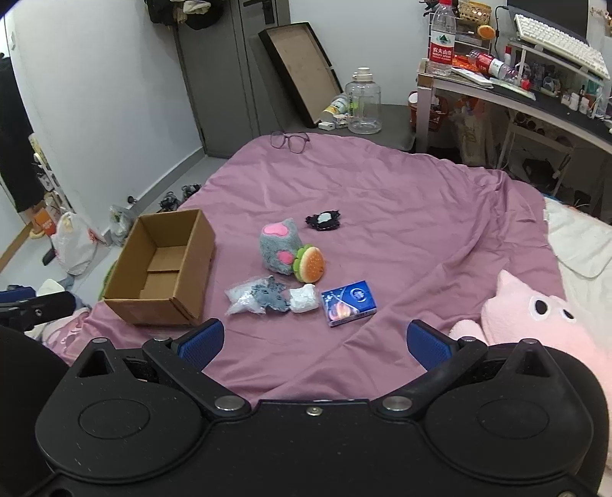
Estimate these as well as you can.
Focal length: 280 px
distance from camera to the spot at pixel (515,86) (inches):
22.2
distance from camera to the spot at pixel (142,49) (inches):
40.7
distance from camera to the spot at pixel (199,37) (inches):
45.2
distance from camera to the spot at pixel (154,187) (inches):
57.8
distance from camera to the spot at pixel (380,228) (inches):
21.0
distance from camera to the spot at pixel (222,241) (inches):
22.1
